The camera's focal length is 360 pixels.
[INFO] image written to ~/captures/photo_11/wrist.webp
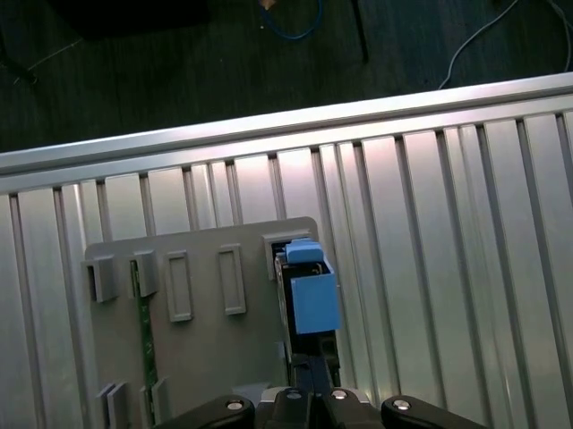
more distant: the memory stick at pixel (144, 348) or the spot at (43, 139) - the spot at (43, 139)
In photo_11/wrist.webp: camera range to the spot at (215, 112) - 112.4 centimeters
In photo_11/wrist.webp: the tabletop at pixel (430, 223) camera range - 32.7 centimeters
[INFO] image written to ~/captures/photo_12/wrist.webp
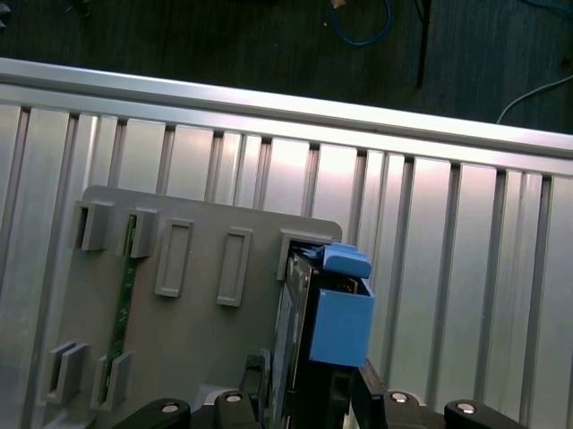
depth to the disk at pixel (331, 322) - 12.5 centimeters
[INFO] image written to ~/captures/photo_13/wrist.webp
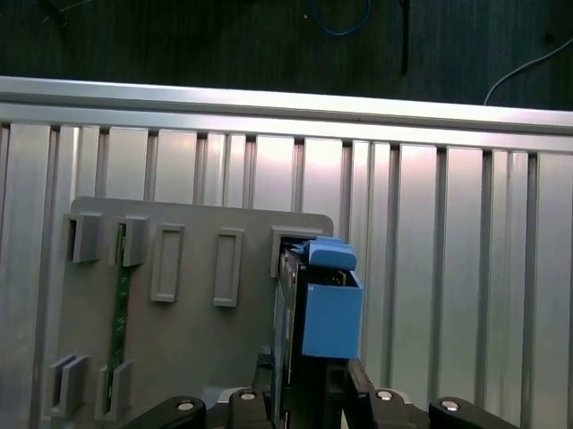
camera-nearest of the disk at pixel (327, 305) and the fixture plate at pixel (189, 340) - the disk
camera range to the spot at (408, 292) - 28.8 centimeters
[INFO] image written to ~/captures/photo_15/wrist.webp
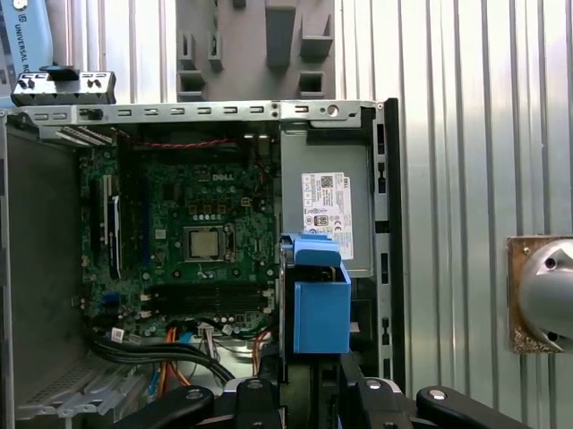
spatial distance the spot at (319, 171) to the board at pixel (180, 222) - 21.6 centimeters
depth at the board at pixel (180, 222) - 44.7 centimeters
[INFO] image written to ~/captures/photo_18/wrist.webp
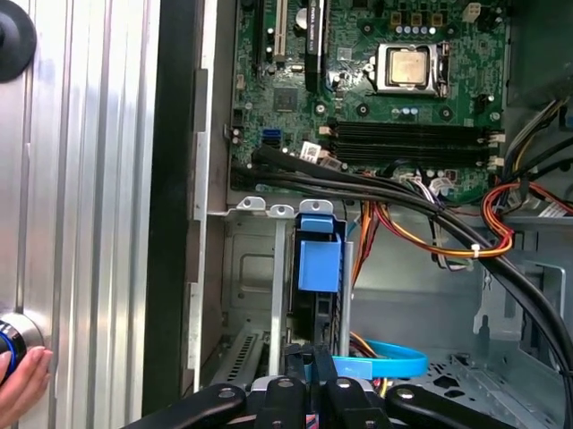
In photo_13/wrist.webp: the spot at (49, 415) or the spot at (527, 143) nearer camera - the spot at (49, 415)
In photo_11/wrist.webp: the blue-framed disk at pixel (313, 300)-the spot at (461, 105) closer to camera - the blue-framed disk at pixel (313, 300)
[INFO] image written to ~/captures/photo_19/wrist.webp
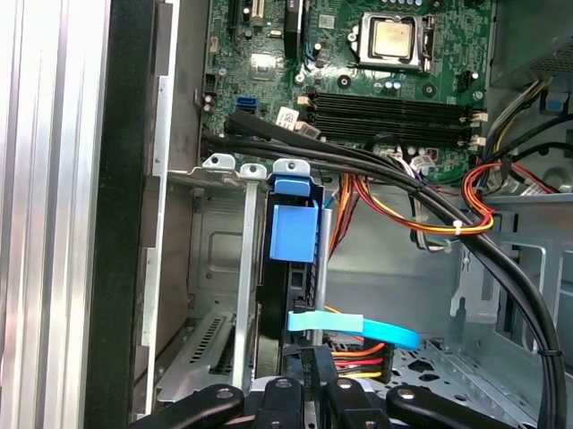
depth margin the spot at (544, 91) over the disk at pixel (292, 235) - 14.9 centimeters
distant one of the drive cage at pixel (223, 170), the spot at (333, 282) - the spot at (333, 282)
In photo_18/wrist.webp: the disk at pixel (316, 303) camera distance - 18.9 centimeters
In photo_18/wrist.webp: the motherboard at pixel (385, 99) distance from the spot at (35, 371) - 42.3 centimeters
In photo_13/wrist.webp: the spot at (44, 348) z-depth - 27.5 centimeters
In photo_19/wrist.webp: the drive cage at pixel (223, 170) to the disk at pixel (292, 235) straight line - 4.5 centimeters
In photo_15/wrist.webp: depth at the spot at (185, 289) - 44.3 centimeters
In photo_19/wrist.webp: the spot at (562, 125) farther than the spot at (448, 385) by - 7.0 centimeters
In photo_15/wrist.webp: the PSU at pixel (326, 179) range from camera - 31.3 centimeters
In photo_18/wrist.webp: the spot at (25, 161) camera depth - 35.6 centimeters
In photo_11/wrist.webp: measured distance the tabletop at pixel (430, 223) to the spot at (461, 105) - 11.9 centimeters
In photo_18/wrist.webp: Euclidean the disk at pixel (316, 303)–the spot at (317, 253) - 2.8 centimeters
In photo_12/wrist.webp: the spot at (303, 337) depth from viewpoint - 13.0 centimeters
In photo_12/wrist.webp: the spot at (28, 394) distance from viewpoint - 27.3 centimeters
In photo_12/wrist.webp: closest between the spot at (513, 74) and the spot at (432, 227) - the spot at (432, 227)
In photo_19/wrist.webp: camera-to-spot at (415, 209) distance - 26.1 centimeters
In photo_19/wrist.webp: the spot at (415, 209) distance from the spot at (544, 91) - 18.3 centimeters
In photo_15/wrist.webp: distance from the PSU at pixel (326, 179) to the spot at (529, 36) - 40.6 centimeters
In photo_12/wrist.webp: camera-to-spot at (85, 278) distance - 27.0 centimeters
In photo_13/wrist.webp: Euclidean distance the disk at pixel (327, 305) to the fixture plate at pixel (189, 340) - 18.5 centimeters
